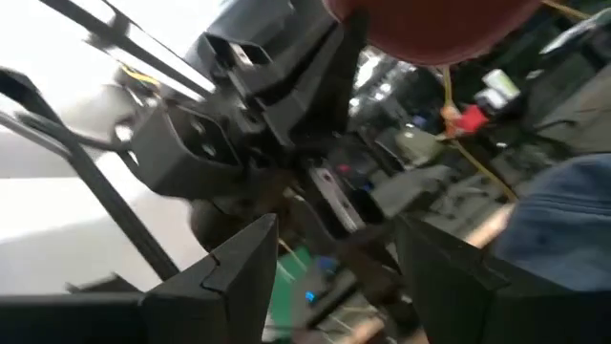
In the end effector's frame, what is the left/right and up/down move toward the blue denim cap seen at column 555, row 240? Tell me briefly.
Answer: You'd move 7.5in right and 3.4in down.
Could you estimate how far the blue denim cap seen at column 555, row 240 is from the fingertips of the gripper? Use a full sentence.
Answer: The blue denim cap seen at column 555, row 240 lies roughly 9.4in from the fingertips.
